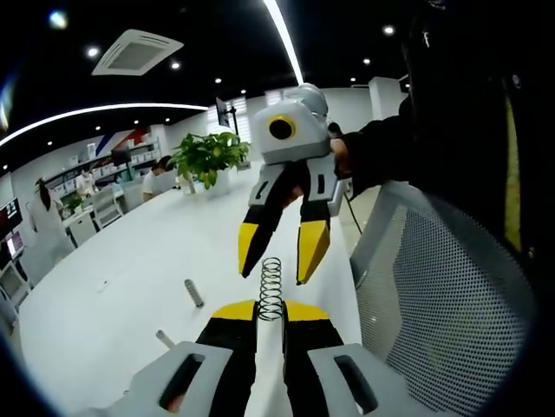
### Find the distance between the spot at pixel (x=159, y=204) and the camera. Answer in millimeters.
946 millimeters

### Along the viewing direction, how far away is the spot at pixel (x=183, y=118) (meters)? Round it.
5.72 meters

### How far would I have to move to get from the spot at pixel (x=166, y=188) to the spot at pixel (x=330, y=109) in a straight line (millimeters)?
4974 millimeters

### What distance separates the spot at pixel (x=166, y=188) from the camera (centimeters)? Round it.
139 centimeters

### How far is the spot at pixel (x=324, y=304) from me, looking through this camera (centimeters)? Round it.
25 centimeters

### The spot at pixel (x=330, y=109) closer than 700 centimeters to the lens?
yep

